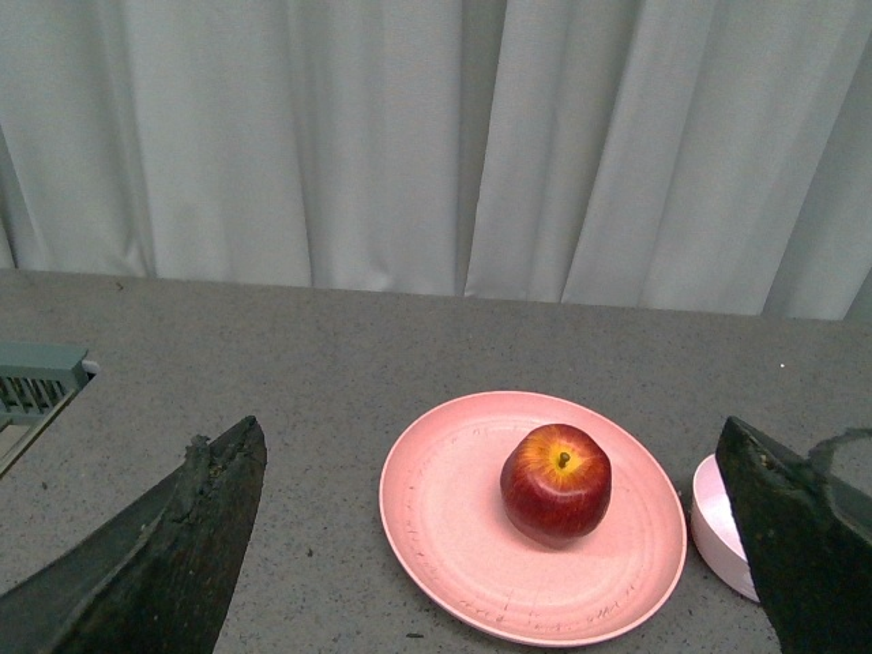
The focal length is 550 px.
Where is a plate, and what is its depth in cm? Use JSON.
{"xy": [522, 592], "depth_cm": 37.0}
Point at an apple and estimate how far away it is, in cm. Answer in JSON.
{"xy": [555, 477], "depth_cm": 36.7}
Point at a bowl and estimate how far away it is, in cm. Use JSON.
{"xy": [710, 507], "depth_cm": 41.5}
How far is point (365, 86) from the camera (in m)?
0.575
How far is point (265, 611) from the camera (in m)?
0.352
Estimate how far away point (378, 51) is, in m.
0.555
